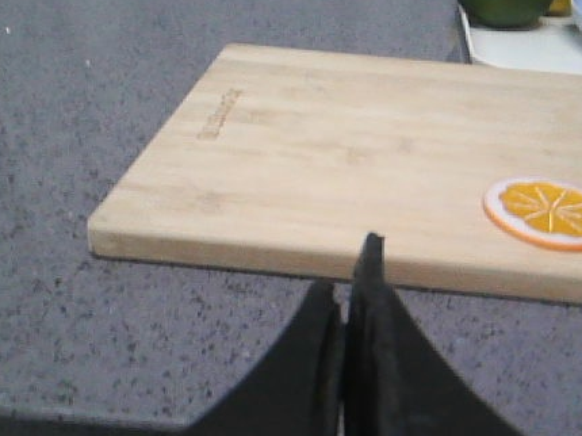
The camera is 17.1 cm above the counter.
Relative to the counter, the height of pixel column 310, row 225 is 1.5 cm.
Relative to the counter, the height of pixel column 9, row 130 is 0.0 cm.
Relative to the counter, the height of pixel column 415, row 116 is 1.6 cm.
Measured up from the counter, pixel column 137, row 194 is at 1.6 cm.
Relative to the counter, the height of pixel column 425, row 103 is 1.7 cm.
